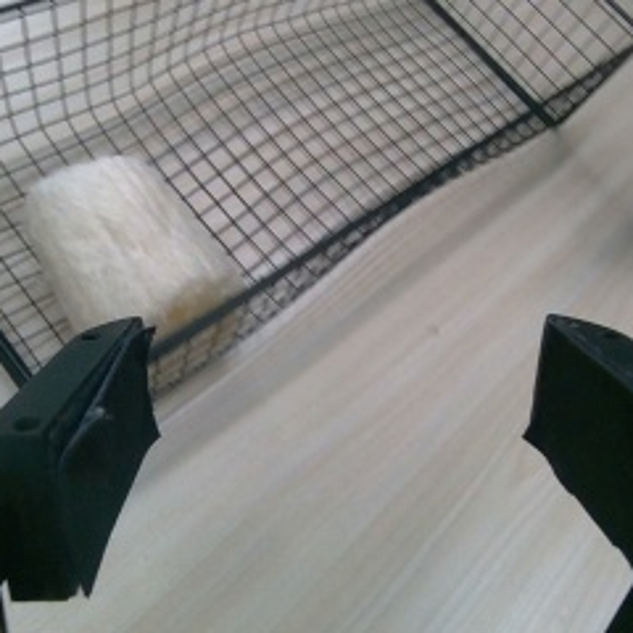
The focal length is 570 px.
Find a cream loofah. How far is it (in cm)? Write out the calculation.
Pixel: (133, 259)
Opposite edges: (53, 285), (188, 212)
Apparent size = √((188 - 53)² + (285 - 212)²) = 153 px
Physical size ≈ 5.6 cm
Depth = focal length × physical size / apparent size = 570 × 5.6 / 153 = 20.9 cm
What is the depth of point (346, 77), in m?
0.353
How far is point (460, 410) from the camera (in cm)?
28.3
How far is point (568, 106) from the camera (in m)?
0.378
